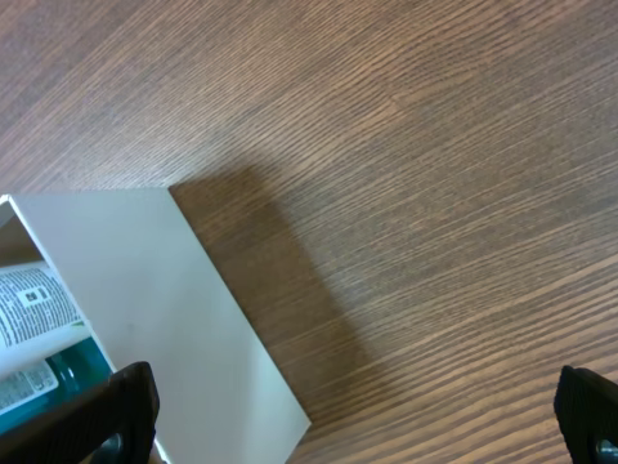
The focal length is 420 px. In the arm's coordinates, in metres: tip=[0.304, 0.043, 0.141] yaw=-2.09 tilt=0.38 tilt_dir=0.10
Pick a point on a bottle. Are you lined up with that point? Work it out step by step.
Bottle: at (37, 387)
Spot straight below the gripper: (428, 261)
Gap right in the picture ≈ -0.236 m
Gap up in the picture ≈ -0.082 m
Picture right, in the arm's axes = (cos(yaw), sin(yaw)) = (cos(-2.09), sin(-2.09)) = (-0.496, -0.868)
Picture up, in the arm's axes = (-sin(yaw), cos(yaw)) = (0.868, -0.496)
Move = gap right · picture right + gap up · picture up = -0.236 · (-0.496, -0.868) + (-0.082) · (0.868, -0.496) = (0.046, 0.246) m
New position = tip + move = (0.304, 0.043) + (0.046, 0.246) = (0.350, 0.289) m
Length of the move = √(0.046² + 0.246²) = 0.250 m
Lined up (within 0.02 m)? 0.250 ≥ 0.02, so no
